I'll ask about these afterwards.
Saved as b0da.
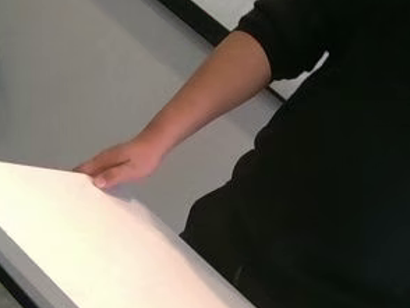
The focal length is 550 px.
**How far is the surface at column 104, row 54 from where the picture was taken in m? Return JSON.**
{"value_m": 1.66}

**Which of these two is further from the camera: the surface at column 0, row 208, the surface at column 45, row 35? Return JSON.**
{"value": "surface at column 45, row 35"}

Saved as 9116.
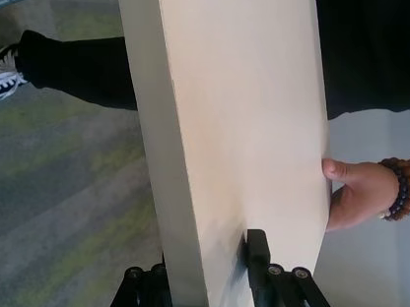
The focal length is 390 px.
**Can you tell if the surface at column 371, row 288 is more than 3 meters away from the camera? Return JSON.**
{"value": false}

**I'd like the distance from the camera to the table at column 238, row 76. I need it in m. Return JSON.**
{"value_m": 0.18}

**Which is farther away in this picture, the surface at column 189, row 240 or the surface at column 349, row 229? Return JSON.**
{"value": "surface at column 349, row 229"}

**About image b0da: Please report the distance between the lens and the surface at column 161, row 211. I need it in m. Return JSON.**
{"value_m": 1.56}

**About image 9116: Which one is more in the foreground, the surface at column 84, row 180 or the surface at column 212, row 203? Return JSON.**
{"value": "surface at column 212, row 203"}

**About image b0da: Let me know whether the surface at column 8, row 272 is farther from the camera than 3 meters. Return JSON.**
{"value": false}

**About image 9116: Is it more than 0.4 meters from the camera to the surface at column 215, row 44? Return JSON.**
{"value": false}

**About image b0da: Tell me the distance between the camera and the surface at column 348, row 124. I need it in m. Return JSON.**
{"value_m": 0.72}

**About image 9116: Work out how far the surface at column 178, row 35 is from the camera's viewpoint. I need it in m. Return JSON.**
{"value_m": 0.13}

